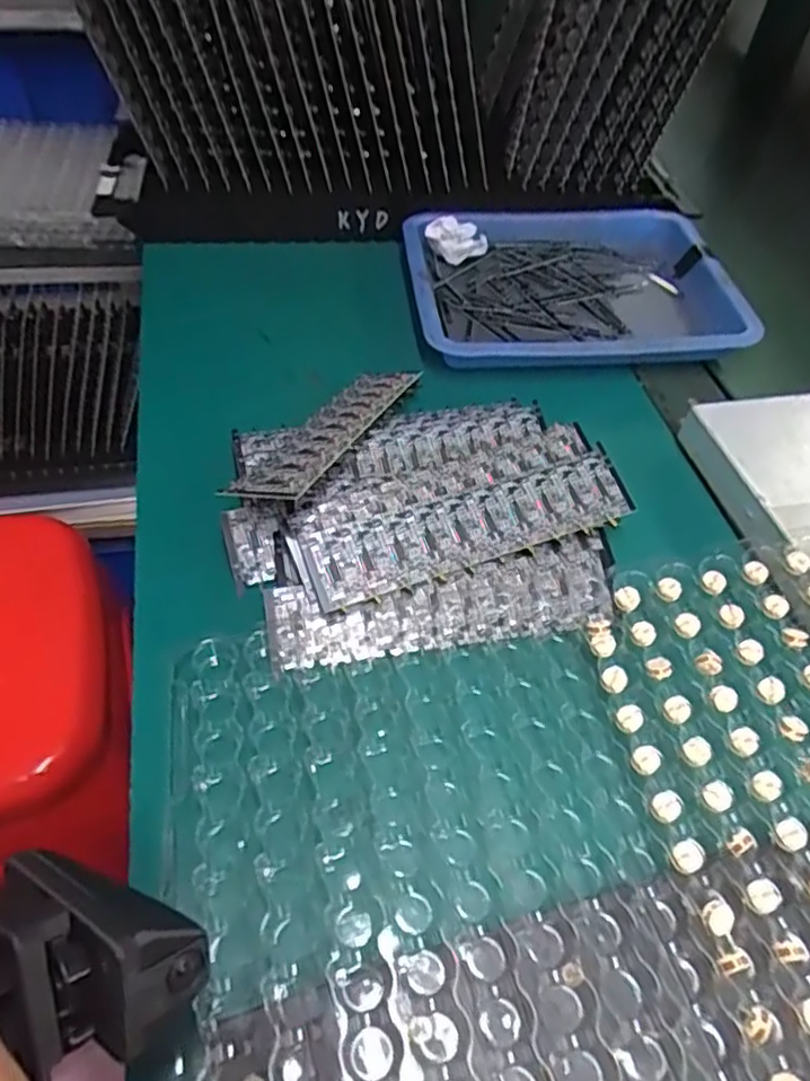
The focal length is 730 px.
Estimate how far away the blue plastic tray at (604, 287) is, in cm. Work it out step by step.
Edges: (414, 298), (741, 292)
True span ≈ 22.8 cm
Span in pixels = √((741 − 414)² + (298 − 292)²) = 327 px
Depth = focal length × true span / span in pixels = 730 × 22.8 / 327 = 50.9 cm
